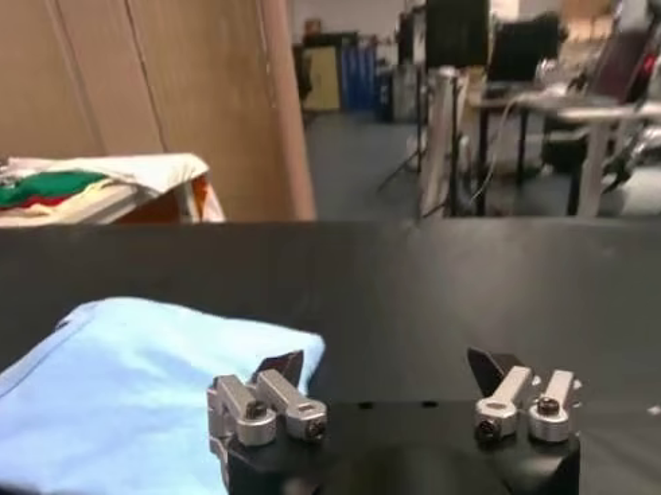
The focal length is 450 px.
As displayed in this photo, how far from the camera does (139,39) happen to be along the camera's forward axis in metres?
1.769

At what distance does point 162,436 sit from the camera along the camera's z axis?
327 mm

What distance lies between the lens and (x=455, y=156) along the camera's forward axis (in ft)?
7.317

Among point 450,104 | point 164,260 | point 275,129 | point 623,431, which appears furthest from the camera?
point 450,104

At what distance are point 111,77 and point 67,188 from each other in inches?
47.09

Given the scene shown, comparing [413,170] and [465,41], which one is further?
[413,170]

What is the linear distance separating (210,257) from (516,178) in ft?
10.789

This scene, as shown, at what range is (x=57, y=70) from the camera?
2.081 metres

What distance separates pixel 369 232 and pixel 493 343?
0.294 metres

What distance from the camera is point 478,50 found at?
195.8 centimetres

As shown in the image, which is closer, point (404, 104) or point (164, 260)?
point (164, 260)

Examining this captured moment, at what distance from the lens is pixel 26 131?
2.137 metres

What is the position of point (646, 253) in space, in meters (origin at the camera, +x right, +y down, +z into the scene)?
(0.390, 0.007, 0.512)

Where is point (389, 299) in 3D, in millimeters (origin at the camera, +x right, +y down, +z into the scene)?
(66, 57, 482)

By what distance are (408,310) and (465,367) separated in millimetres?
104

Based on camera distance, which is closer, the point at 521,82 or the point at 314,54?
the point at 521,82

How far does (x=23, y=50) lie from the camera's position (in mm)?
2019

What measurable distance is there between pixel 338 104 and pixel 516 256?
6.407 metres

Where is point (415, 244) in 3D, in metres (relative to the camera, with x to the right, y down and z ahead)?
(0.117, -0.005, 0.603)

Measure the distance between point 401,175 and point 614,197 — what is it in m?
1.737

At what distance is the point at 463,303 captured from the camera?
0.460 metres

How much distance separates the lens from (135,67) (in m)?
1.825

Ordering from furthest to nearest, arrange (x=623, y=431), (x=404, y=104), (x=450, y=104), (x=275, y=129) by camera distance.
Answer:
(x=404, y=104) → (x=450, y=104) → (x=275, y=129) → (x=623, y=431)
